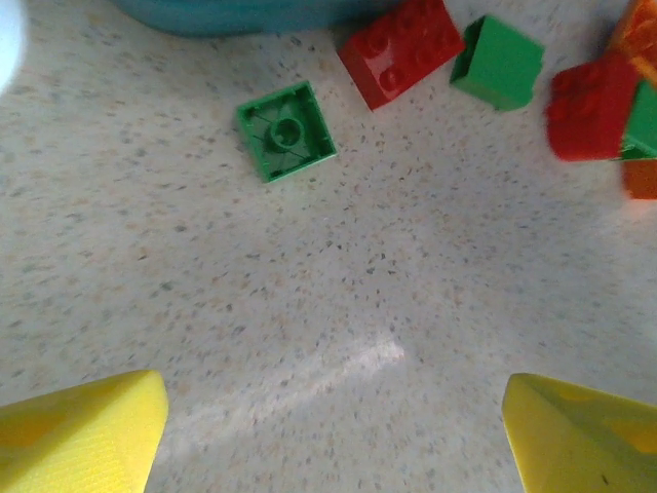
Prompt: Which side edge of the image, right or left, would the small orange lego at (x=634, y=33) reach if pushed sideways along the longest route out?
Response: left

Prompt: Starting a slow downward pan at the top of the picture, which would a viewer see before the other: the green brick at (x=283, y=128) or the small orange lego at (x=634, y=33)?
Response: the small orange lego

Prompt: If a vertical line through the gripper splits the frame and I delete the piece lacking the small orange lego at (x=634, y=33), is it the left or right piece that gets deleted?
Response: left

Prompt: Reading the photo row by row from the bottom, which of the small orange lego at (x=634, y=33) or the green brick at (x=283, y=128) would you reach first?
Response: the green brick

